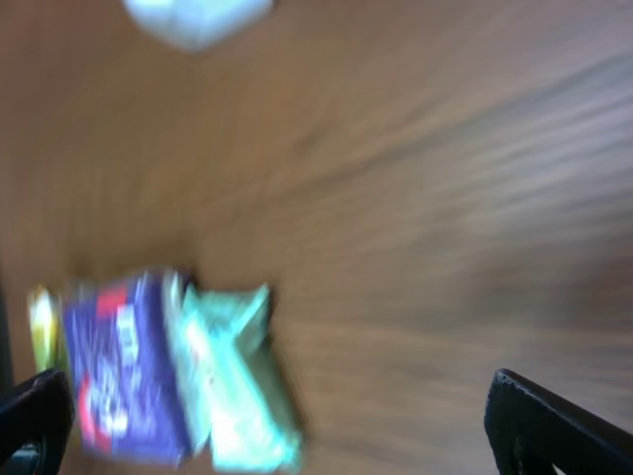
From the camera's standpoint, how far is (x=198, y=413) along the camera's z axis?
0.295 meters

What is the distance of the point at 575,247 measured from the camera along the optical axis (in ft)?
0.662

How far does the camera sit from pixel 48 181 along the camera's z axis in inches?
17.47

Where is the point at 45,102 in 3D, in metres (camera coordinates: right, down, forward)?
(-0.293, -0.147, 0.434)

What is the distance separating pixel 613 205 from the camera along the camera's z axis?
0.634 ft

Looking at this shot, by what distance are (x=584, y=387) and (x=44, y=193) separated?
1.661 feet

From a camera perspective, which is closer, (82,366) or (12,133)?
(82,366)

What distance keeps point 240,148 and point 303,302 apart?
0.380ft

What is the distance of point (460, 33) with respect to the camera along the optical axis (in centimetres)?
21.9

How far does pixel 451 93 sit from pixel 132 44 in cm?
27.6

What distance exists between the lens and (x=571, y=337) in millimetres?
205

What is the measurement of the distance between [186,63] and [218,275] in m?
0.164

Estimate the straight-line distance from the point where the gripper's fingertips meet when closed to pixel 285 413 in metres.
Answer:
0.203

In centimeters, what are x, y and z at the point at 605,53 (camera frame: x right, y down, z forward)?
(12.1, -7.8, 19.1)

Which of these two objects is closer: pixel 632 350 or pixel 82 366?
pixel 632 350

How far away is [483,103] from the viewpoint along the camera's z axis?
21.6cm

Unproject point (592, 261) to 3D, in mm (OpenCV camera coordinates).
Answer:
(121, 11, 199)

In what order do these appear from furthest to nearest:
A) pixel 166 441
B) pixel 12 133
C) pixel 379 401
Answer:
pixel 12 133
pixel 166 441
pixel 379 401

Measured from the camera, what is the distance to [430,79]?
0.748 ft

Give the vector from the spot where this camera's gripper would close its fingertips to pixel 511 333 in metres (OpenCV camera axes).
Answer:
(0.103, 0.012, 0.124)

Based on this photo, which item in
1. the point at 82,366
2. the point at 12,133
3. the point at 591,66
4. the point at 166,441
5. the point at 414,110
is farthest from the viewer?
the point at 12,133

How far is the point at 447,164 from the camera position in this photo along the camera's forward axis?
227 mm

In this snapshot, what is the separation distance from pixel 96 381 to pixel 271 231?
180mm

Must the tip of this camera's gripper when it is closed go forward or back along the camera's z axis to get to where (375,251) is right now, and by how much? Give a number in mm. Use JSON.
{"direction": "forward", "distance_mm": 157}

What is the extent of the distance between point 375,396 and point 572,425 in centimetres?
19.7

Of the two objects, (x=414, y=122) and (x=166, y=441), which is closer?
(x=414, y=122)

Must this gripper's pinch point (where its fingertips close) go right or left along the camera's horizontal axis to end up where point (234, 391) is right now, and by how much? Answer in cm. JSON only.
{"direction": "left", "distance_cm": 4.5}
